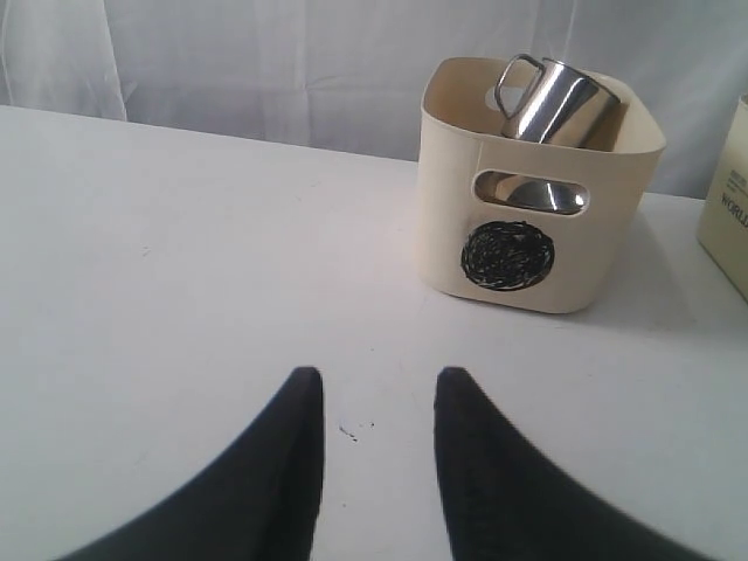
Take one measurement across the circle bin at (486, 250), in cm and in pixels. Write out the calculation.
Real span: about 15.7 cm
Edge pixels: (418, 171), (638, 202)
Span in pixels = sqrt((638 - 418)^2 + (202 - 171)^2) = 222 px
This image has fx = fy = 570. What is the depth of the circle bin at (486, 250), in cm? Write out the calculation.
Depth = focal length * real span / span in pixels = 570 * 15.7 / 222 = 40.3 cm
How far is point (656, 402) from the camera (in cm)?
38.9
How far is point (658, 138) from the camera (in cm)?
42.5
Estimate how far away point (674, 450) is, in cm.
35.3
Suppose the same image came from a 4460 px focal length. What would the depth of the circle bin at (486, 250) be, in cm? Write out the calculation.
Depth = focal length * real span / span in pixels = 4460 * 15.7 / 222 = 315.4 cm
